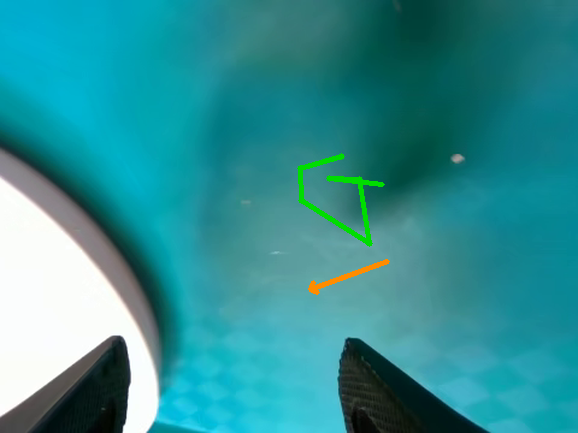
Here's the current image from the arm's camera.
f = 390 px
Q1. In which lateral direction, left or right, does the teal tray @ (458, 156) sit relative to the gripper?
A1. right

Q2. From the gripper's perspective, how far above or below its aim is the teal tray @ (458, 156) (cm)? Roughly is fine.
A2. 4cm up

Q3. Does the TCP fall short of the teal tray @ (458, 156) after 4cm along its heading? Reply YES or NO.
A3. NO

